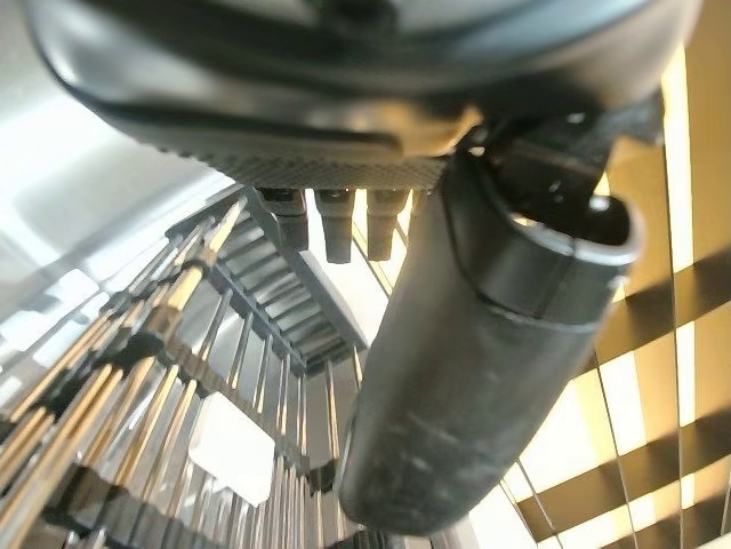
farther-by the point at x=425, y=480 vs the point at x=616, y=158: 0.021 metres.
